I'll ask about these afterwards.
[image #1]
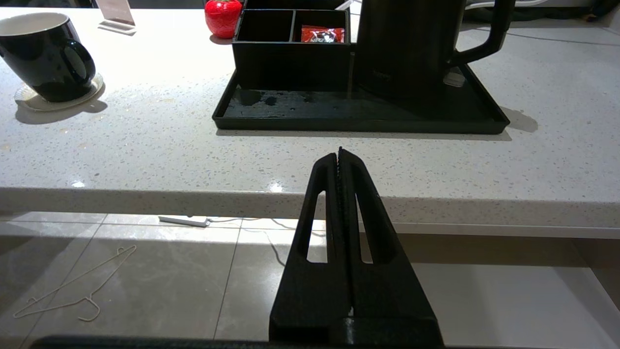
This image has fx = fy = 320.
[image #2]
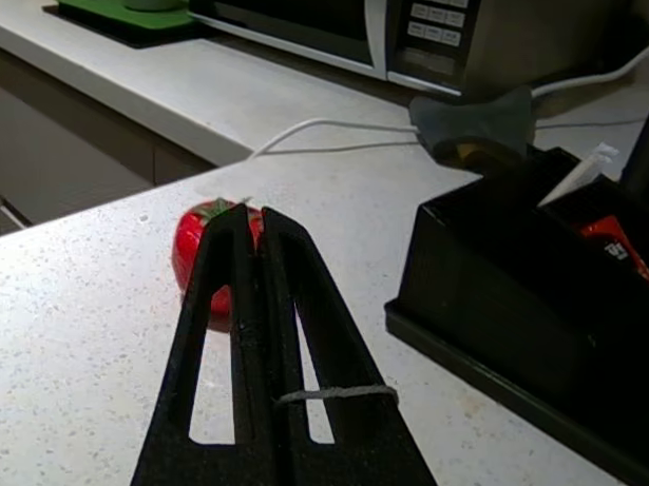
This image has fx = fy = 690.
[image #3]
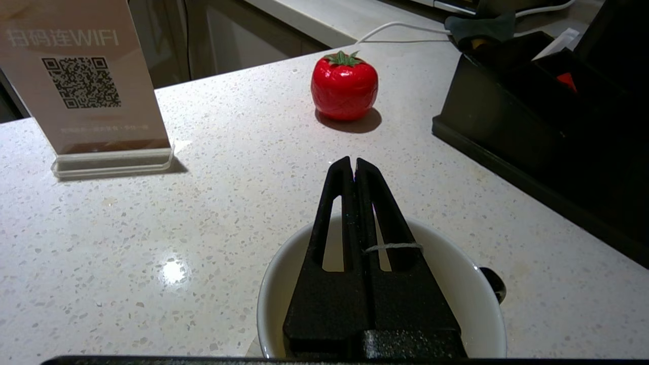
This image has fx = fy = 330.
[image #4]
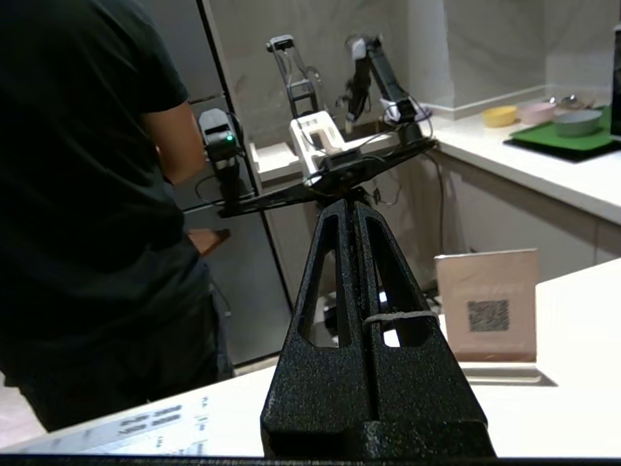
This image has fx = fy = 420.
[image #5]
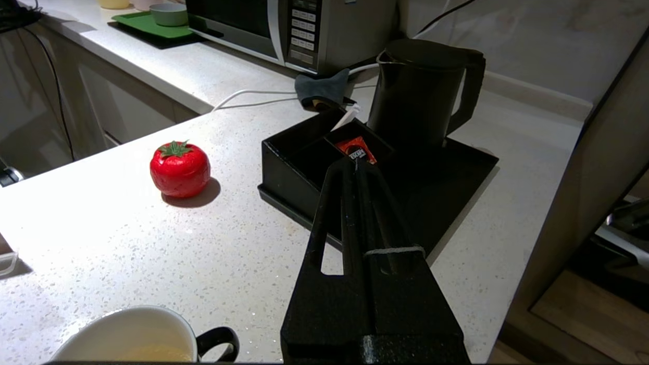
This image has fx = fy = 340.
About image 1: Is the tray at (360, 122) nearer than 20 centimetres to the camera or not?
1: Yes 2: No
2
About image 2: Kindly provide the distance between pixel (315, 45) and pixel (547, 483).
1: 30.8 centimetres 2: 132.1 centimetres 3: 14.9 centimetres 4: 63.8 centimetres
4
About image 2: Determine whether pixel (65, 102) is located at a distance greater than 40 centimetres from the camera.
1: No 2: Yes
2
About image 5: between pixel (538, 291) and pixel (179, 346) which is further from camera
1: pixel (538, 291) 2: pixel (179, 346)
1
